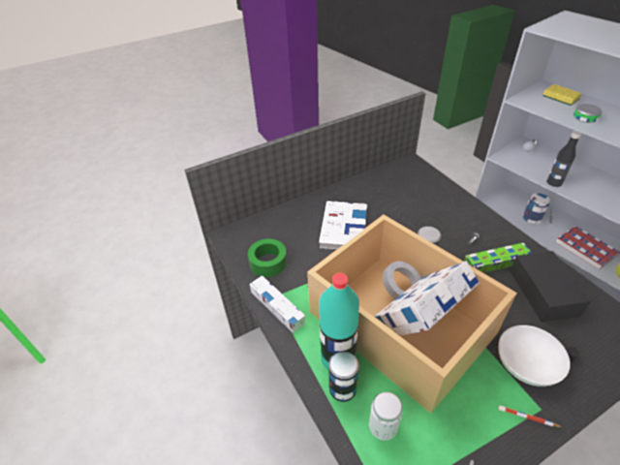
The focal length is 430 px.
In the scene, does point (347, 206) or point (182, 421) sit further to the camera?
point (182, 421)

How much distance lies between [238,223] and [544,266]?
947 millimetres

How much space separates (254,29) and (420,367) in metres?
2.236

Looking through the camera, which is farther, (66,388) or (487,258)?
(66,388)

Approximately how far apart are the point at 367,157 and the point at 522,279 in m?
0.697

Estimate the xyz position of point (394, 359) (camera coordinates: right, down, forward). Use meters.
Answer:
(0.194, 0.291, 0.989)

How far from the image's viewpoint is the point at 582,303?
1.120 metres

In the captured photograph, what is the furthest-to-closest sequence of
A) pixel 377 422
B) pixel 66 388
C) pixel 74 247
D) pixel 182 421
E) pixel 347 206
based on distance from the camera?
pixel 74 247, pixel 66 388, pixel 182 421, pixel 347 206, pixel 377 422

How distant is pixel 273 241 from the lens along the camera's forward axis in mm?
1343

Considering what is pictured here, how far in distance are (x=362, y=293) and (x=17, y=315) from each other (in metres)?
1.733

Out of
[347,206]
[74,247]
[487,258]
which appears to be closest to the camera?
[487,258]

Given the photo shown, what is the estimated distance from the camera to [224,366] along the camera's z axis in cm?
181.1

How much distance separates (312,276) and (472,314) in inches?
17.52

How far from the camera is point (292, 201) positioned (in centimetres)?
155.2

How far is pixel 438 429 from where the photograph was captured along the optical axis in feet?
3.170

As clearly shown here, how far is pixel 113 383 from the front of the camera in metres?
1.774

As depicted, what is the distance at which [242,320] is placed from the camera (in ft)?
6.067

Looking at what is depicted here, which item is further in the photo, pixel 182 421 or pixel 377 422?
pixel 182 421

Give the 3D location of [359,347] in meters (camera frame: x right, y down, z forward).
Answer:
(0.125, 0.289, 1.088)

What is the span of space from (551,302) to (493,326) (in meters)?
0.217

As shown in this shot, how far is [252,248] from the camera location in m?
1.325

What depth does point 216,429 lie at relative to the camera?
1.625 meters

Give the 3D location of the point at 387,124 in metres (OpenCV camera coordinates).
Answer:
(0.281, -0.394, 1.577)
